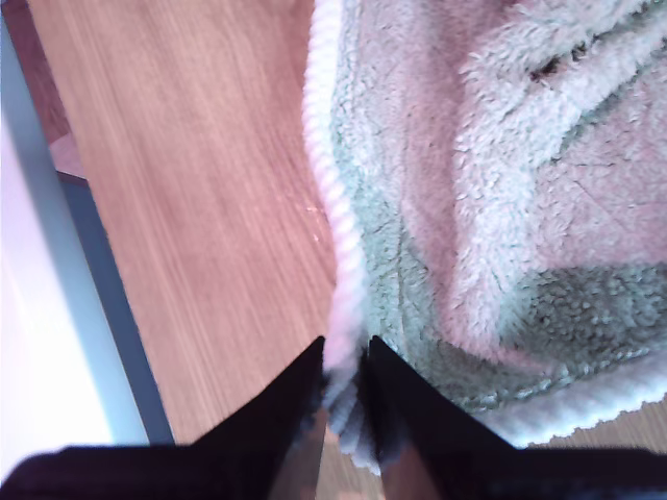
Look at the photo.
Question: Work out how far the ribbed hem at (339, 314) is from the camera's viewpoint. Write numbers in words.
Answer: Twelve centimetres.

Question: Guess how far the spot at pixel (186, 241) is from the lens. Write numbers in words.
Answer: Nineteen centimetres.

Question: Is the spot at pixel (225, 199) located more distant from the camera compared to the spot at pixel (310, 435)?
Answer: Yes.

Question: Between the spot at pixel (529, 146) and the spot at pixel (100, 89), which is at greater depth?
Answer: The spot at pixel (100, 89).

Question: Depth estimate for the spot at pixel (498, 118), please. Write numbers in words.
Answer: Fourteen centimetres.

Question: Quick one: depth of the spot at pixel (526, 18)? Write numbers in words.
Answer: Fourteen centimetres.

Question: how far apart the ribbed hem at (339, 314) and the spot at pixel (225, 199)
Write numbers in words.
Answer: Nine centimetres.

